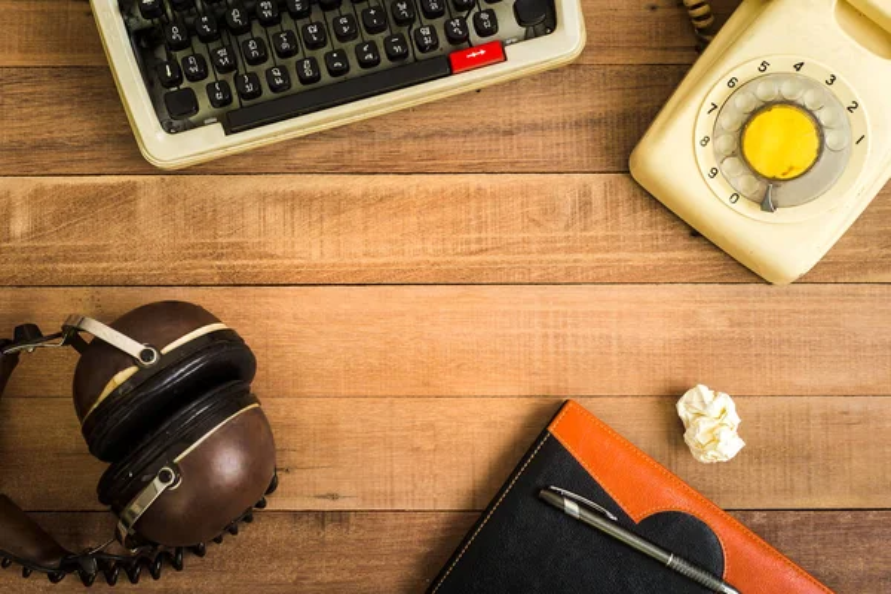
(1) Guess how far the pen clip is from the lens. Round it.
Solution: about 89 cm
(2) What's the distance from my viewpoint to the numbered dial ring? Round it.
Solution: about 86 cm
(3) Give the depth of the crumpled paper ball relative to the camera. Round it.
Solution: about 89 cm
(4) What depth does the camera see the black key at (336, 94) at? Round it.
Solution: about 86 cm
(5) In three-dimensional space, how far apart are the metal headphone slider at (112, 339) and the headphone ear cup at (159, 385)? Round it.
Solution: about 4 cm
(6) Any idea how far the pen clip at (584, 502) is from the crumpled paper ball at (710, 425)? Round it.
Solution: about 9 cm
